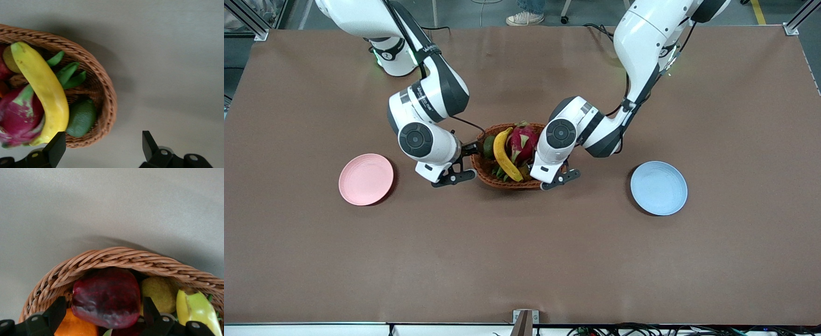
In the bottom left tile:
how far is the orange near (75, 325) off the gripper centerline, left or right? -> The arm's lateral step to align the jaws with the orange near (75, 325) is 3.3 centimetres to the left.
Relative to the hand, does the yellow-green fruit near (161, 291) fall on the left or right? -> The lateral correction needed for the yellow-green fruit near (161, 291) is to the right.
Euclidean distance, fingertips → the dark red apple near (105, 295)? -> Measured from the fingertips, the dark red apple near (105, 295) is 3.6 centimetres away.
